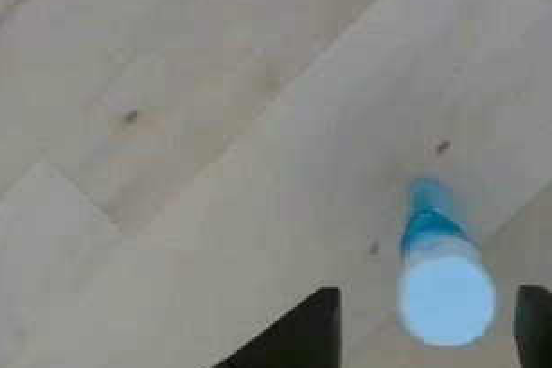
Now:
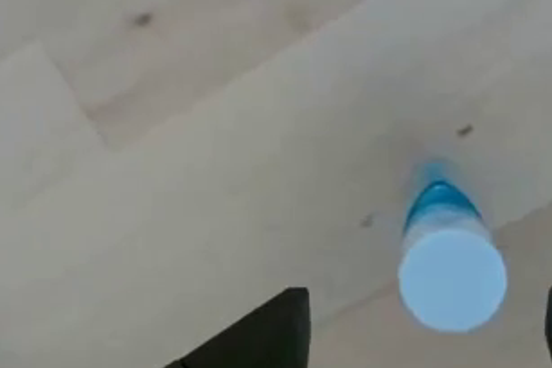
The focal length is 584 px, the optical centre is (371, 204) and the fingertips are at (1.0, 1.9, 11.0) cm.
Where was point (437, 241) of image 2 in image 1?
[425, 269]
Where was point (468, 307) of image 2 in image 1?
[464, 324]
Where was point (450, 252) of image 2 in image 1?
[439, 277]
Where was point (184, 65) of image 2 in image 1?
[176, 148]
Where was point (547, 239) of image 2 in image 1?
[543, 227]
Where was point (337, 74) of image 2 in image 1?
[315, 123]
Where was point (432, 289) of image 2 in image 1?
[431, 314]
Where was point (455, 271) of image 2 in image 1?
[447, 294]
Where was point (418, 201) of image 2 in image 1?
[407, 231]
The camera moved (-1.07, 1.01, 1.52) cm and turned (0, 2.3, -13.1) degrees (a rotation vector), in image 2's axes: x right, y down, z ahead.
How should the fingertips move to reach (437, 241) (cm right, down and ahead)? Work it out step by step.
In image 1: (425, 269)
Lens distortion: small
With the camera's turn undone = (425, 269) rotated by (0, -2.3, 13.1) degrees = (386, 277)
Shift in x = 386 - 437 = -51 px
Pixels from centre = 386 - 371 = 15 px
Depth = (focal length × move right - pixels from centre × move ahead) / shift = (584 × (-1.07) - 15 × 1.52) / (-51) = (-624.88 - 22.8) / (-51) = -647.68 / (-51) = 12.7 cm
Right of the camera = (x - centre x) × depth / focal length = (437 - 371) × 12.7 / 584 = 1.4 cm
Down from the camera = (y - centre y) × depth / focal length = (241 - 204) × 12.7 / 584 = 0.8 cm
From the fingertips = (right, down, depth) - fingertips = (1.4, 0.8, 12.7) - (1.0, 1.9, 11.0) = (0.4, -1.1, 1.7) cm
Would closing now pinch that exact spot? no
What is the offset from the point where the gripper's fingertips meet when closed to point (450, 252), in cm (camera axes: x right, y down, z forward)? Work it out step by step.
In image 1: (439, 277)
Lens distortion: small
With the camera's turn undone = (439, 277) rotated by (0, -2.3, 13.1) degrees = (397, 288)
Shift in x = 397 - 450 = -53 px
Pixels from centre = 397 - 371 = 26 px
Depth = (focal length × move right - pixels from centre × move ahead) / shift = (584 × (-1.07) - 26 × 1.52) / (-53) = (-624.88 - 39.52) / (-53) = -664.4 / (-53) = 12.5 cm
Right of the camera = (x - centre x) × depth / focal length = (450 - 371) × 12.5 / 584 = 1.7 cm
Down from the camera = (y - centre y) × depth / focal length = (252 - 204) × 12.5 / 584 = 1.0 cm
From the fingertips = (right, down, depth) - fingertips = (1.7, 1.0, 12.5) - (1.0, 1.9, 11.0) = (0.7, -0.9, 1.5) cm
Would closing now pinch that exact spot? no
